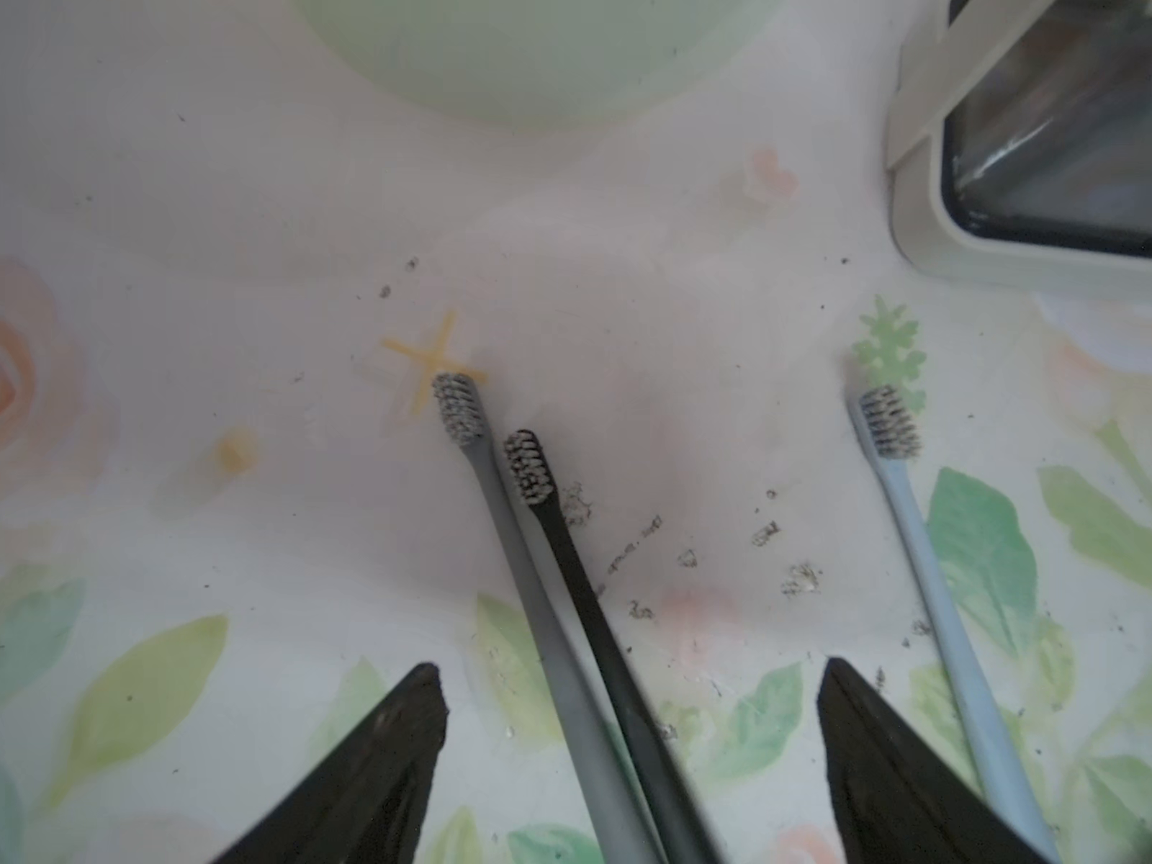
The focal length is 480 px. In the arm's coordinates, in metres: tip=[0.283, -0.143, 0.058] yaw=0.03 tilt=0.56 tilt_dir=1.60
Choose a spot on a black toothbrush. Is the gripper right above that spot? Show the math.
Black toothbrush: at (579, 577)
Spot straight below the gripper: (636, 616)
Error right in the picture ≈ -0.017 m
Error up in the picture ≈ 0.012 m
Picture right, in the arm's axes = (cos(yaw), sin(yaw)) = (cos(0.03), sin(0.03)) = (1.000, 0.030)
Picture up, in the arm's axes = (-sin(yaw), cos(yaw)) = (-0.030, 1.000)
Move = error right * picture right + error up * picture up = -0.017 * (1.000, 0.030) + 0.012 * (-0.030, 1.000) = (-0.017, 0.011) m
Target = tip + move = (0.283, -0.143) + (-0.017, 0.011) = (0.266, -0.132) m
Distance to move = sqrt((-0.017)^2 + 0.011^2) = 0.02025 m
Lined up (within 0.02 m)? 0.02025 >= 0.02, so no
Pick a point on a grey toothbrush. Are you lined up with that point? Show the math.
Grey toothbrush: at (529, 585)
Spot straight below the gripper: (636, 616)
Error right in the picture ≈ -0.032 m
Error up in the picture ≈ 0.010 m
Picture right, in the arm's axes = (cos(yaw), sin(yaw)) = (cos(0.03), sin(0.03)) = (1.000, 0.030)
Picture up, in the arm's axes = (-sin(yaw), cos(yaw)) = (-0.030, 1.000)
Move = error right * picture right + error up * picture up = -0.032 * (1.000, 0.030) + 0.010 * (-0.030, 1.000) = (-0.032, 0.009) m
Target = tip + move = (0.283, -0.143) + (-0.032, 0.009) = (0.251, -0.134) m
Distance to move = sqrt((-0.032)^2 + 0.009^2) = 0.033 m
Lined up (within 0.02 m)? 0.033 >= 0.02, so no
